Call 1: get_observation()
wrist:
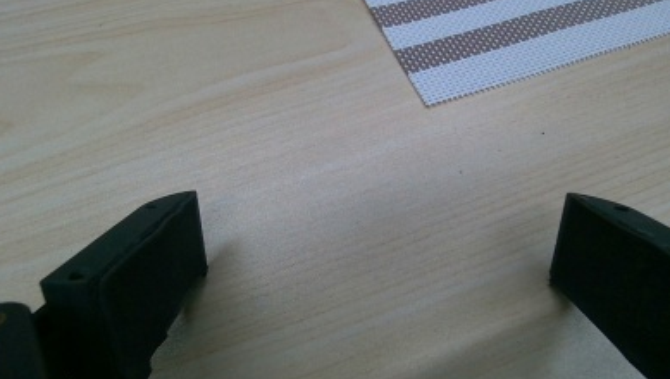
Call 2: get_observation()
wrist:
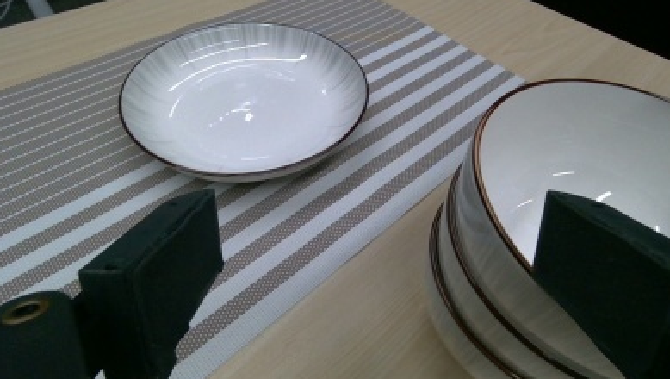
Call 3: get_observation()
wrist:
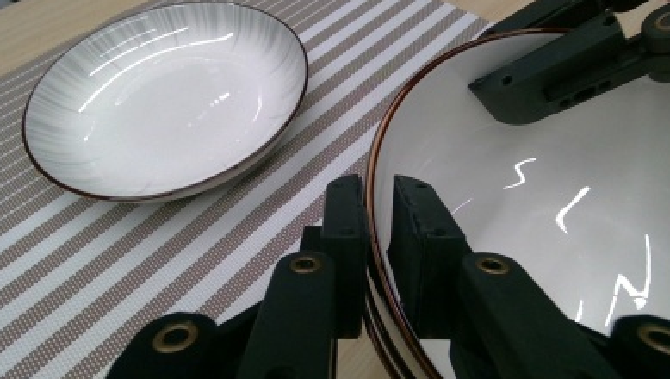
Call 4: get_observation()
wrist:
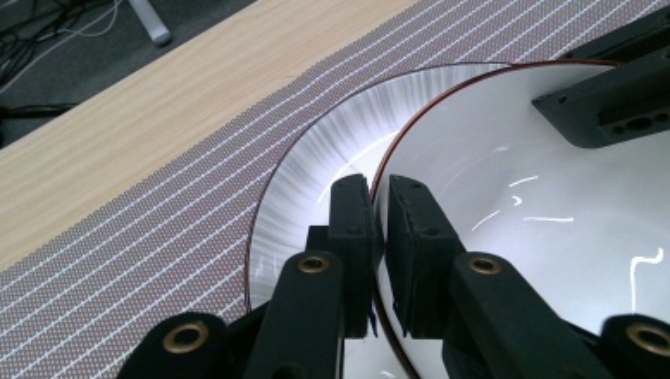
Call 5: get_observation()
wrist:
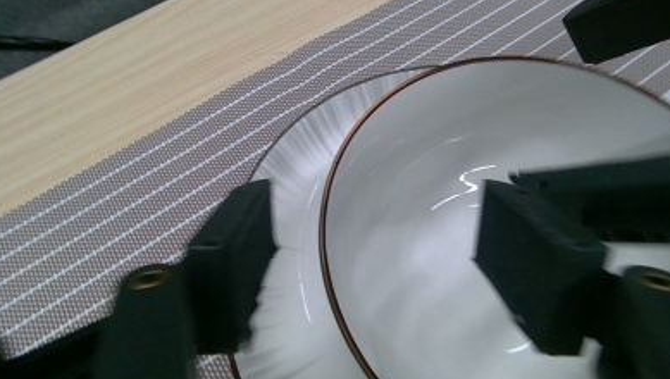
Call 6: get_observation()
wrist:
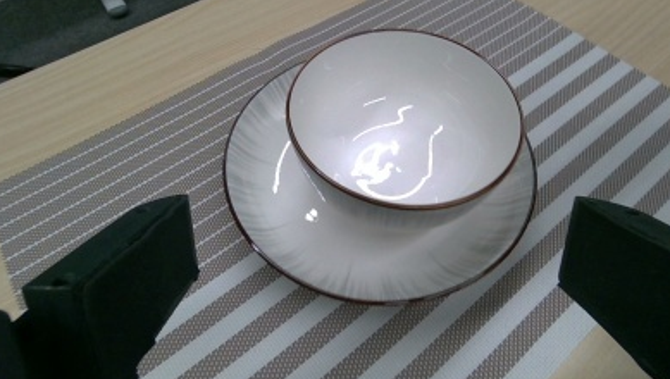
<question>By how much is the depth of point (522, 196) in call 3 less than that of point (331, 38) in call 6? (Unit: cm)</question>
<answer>19.1</answer>
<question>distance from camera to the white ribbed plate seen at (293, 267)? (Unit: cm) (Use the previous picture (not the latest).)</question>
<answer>16.2</answer>
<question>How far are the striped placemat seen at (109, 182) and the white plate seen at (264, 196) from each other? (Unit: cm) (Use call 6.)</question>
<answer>11.3</answer>
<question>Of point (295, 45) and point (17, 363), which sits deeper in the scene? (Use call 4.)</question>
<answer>point (295, 45)</answer>
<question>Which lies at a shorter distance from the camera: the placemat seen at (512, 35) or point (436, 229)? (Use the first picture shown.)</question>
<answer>point (436, 229)</answer>
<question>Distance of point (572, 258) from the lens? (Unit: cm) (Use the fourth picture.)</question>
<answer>14.1</answer>
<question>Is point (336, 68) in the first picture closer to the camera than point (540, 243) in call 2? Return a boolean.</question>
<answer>False</answer>
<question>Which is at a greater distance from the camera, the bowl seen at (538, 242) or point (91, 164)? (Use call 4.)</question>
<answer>point (91, 164)</answer>
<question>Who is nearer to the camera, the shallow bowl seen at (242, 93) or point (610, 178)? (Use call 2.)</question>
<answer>point (610, 178)</answer>
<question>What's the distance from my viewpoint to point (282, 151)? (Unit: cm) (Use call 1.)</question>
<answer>11.4</answer>
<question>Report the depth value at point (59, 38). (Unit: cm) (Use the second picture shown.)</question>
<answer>36.6</answer>
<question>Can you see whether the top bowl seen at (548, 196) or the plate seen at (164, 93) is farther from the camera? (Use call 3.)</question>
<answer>plate</answer>
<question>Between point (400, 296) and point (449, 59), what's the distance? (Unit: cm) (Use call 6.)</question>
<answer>12.7</answer>
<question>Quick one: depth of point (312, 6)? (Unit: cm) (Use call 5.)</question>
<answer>25.2</answer>
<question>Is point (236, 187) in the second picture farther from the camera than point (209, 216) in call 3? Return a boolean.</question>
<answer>True</answer>
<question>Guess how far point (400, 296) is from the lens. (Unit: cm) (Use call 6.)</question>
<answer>17.8</answer>
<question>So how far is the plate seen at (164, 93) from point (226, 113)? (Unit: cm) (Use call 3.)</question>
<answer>5.3</answer>
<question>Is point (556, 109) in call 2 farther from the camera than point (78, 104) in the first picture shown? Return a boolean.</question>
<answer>True</answer>
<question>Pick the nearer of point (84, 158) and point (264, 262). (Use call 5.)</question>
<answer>point (264, 262)</answer>
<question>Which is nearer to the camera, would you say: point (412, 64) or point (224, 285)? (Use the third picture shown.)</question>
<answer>point (224, 285)</answer>
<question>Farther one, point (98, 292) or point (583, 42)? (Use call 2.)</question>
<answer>point (583, 42)</answer>
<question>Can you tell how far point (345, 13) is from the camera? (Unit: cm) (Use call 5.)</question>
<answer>24.6</answer>
